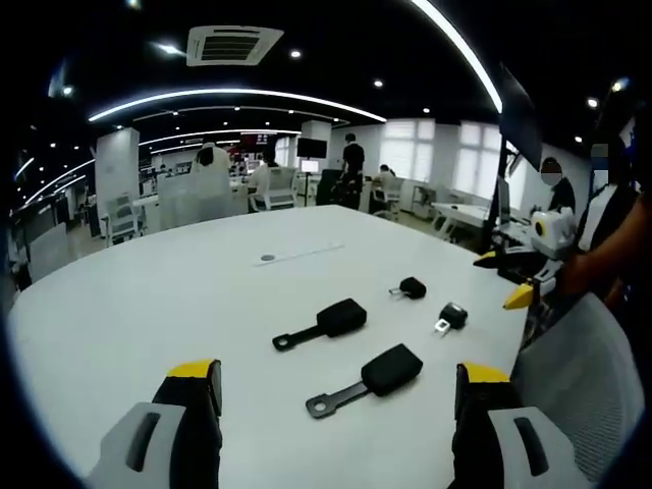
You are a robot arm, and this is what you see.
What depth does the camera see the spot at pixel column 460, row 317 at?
about 35.0 centimetres
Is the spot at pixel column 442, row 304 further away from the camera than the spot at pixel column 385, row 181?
no
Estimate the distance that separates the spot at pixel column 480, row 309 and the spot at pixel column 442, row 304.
about 10.2 centimetres
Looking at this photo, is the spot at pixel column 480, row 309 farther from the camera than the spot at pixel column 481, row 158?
no
